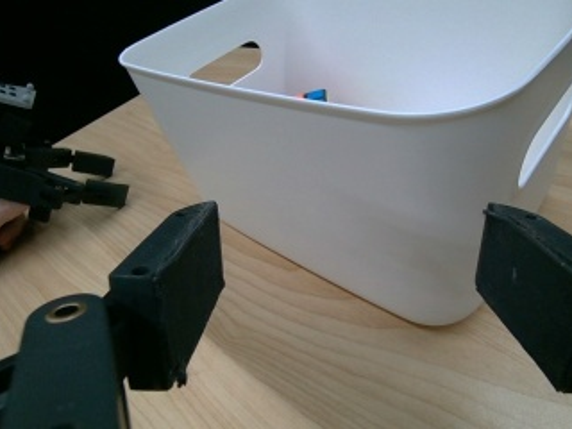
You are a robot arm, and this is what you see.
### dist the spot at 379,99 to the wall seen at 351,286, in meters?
About 0.192m.

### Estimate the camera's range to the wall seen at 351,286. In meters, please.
About 0.238m.

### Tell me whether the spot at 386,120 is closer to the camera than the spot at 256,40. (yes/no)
Yes.

